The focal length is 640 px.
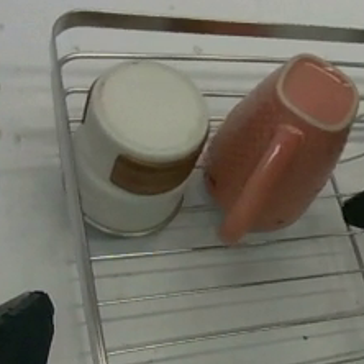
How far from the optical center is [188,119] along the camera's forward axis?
35.5 cm

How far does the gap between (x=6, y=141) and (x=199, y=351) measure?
18.9cm

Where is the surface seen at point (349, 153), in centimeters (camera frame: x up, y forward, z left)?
(2.4, 52.7, -14.1)

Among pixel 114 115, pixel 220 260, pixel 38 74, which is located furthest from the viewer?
pixel 38 74

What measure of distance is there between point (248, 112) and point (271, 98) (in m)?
0.03

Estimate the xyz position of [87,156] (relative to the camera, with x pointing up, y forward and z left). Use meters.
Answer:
(0.013, 0.365, 0.051)

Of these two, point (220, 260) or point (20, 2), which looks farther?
point (20, 2)

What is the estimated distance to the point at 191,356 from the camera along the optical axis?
0.40 meters

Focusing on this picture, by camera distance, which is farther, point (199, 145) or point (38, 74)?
point (38, 74)

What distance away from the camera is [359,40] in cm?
44.5

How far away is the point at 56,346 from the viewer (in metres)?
0.39

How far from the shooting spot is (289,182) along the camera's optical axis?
386mm

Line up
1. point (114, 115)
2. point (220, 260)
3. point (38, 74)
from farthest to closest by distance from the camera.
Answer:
point (38, 74), point (220, 260), point (114, 115)

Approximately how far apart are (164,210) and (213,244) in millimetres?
69

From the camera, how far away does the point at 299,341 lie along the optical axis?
42.8 centimetres

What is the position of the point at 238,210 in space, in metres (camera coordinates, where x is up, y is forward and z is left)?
(-0.017, 0.367, -0.033)

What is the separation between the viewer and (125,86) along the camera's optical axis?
0.35 m

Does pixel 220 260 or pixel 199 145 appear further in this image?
pixel 220 260

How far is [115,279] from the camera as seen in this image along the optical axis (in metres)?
0.42

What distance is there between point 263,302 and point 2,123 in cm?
21.4

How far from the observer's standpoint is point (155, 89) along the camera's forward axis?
1.178ft

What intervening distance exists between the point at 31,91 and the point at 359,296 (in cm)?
27.9

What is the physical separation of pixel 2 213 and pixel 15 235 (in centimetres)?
1.7
